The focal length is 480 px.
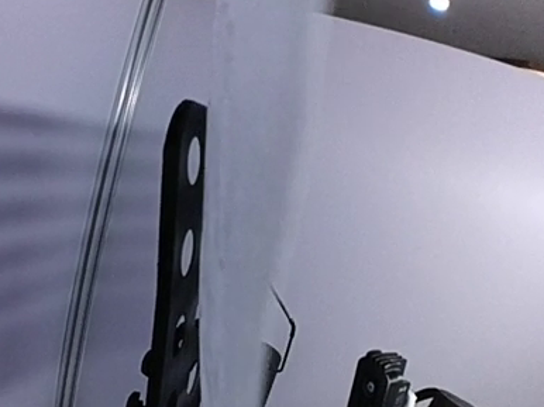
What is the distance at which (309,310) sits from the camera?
2.563ft

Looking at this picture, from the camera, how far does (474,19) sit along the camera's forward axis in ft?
8.64

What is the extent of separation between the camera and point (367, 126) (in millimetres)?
755

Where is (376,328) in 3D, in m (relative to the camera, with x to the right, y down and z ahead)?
(0.175, 0.203, 0.758)

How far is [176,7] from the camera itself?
818 millimetres

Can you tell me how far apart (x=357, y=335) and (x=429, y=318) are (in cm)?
12.2

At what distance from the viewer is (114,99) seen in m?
0.82

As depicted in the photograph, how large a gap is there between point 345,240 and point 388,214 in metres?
0.08

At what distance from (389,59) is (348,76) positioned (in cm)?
7.4

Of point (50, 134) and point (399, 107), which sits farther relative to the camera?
point (399, 107)

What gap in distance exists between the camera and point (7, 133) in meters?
0.58

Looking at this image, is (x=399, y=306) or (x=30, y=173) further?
(x=399, y=306)

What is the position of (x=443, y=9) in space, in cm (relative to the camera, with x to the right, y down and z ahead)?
(106.6, -117.9, 266.2)

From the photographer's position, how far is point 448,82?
2.379ft

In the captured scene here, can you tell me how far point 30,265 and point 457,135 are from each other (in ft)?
2.35

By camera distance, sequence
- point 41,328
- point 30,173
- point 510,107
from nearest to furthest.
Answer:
1. point 30,173
2. point 510,107
3. point 41,328

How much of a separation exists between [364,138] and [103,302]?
0.56 meters

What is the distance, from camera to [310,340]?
78.2 cm

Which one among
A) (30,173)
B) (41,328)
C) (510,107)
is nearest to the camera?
(30,173)

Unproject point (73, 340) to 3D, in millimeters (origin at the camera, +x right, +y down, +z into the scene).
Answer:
(-389, 272, 867)

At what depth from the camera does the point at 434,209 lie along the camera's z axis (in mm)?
735

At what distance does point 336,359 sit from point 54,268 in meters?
0.51

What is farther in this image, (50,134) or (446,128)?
(446,128)
